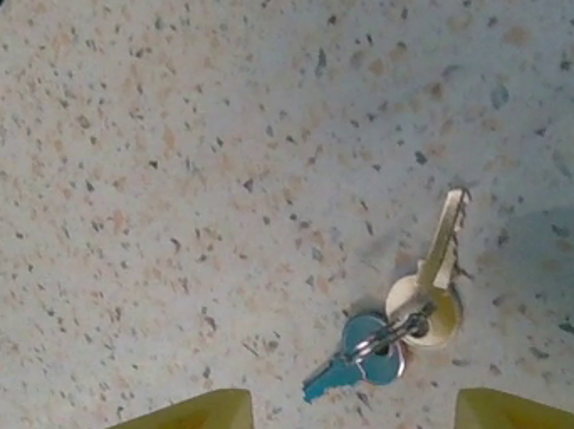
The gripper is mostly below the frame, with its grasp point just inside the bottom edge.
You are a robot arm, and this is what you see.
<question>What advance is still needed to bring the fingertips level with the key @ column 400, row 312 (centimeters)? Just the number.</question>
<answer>3.0</answer>
